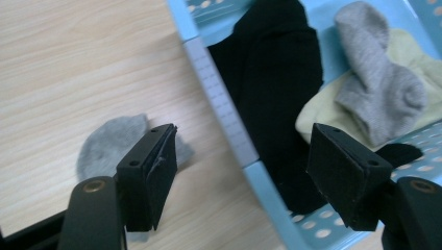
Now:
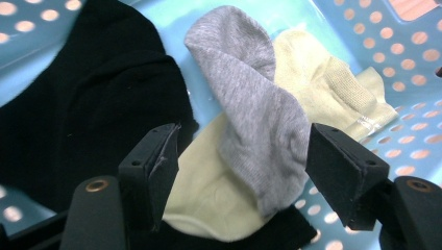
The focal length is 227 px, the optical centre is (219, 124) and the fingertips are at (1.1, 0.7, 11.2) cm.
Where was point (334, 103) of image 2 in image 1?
[427, 84]
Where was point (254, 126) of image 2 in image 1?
[378, 81]
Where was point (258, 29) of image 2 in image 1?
[382, 20]
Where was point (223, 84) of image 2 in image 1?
[360, 50]
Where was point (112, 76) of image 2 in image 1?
[281, 34]
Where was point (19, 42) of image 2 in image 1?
[213, 7]
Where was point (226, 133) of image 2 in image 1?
[346, 89]
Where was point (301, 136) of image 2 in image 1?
[418, 89]
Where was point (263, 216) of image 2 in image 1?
[376, 144]
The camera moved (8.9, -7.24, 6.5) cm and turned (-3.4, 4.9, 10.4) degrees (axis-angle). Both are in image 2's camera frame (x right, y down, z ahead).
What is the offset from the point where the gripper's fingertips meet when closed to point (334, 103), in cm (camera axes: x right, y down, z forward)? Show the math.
Same point in image 1: (427, 84)
Lens distortion: small
Without the rotation = (427, 84) rotated by (3.4, -4.9, -10.4) degrees = (386, 40)
Disparity in y = 40 − 103 = -63 px
Pixels from centre = 40 − 124 = -84 px
Depth = (focal length × move down − pixels from centre × move ahead) ÷ disparity = (227 × (-7.24) − (-84) × 6.5) ÷ (-63) = (-1643.48 − (-546)) ÷ (-63) = -1097.48 ÷ (-63) = 17.4 cm
Right of the camera = (x − centre x) × depth ÷ focal length = (334 − 219) × 17.4 ÷ 227 = 8.8 cm
Down from the camera = (y − centre y) × depth ÷ focal length = (103 − 124) × 17.4 ÷ 227 = -1.6 cm
From the fingertips = (right, down, depth) − fingertips = (8.8, -1.6, 17.4) − (1.1, 0.7, 11.2) = (7.7, -2.3, 6.2) cm
Would closing now pinch that exact spot? no
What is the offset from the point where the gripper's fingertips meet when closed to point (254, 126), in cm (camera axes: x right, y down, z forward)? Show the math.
Same point in image 1: (378, 81)
Lens distortion: small
Without the rotation = (378, 81) rotated by (3.4, -4.9, -10.4) degrees = (342, 44)
Disparity in x = 342 − 254 = 88 px
Pixels from centre = 342 − 219 = 123 px
Depth = (focal length × move right − pixels from centre × move ahead) ÷ disparity = (227 × 8.9 − 123 × 6.5) ÷ 88 = (2020.3 − 799.5) ÷ 88 = 1220.8 ÷ 88 = 13.9 cm
Right of the camera = (x − centre x) × depth ÷ focal length = (254 − 219) × 13.9 ÷ 227 = 2.1 cm
Down from the camera = (y − centre y) × depth ÷ focal length = (126 − 124) × 13.9 ÷ 227 = 0.1 cm
From the fingertips = (right, down, depth) − fingertips = (2.1, 0.1, 13.9) − (1.1, 0.7, 11.2) = (1.0, -0.6, 2.7) cm
Would closing now pinch that exact spot? no
